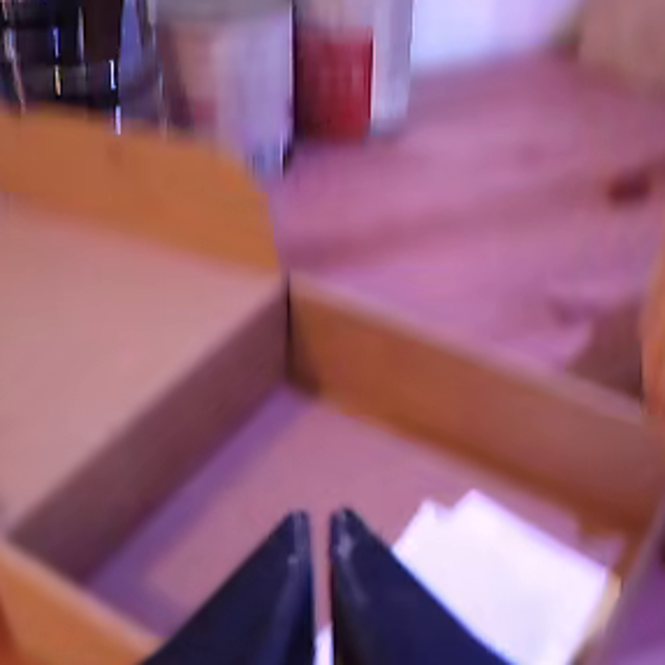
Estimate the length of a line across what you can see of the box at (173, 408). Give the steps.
Physical size ≈ 21.4 cm
Opposite edges: (27, 652), (272, 245)
Size in pixels = sqrt((272 - 27)^2 + (652 - 245)^2) = 475 px
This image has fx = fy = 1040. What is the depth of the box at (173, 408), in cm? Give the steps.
Depth = focal length * physical size / size in pixels = 1040 * 21.4 / 475 = 46.9 cm
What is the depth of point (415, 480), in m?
0.484
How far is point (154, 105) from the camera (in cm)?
67.6
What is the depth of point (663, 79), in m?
0.791
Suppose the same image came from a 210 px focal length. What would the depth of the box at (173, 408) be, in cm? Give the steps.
Depth = focal length * physical size / size in pixels = 210 * 21.4 / 475 = 9.5 cm
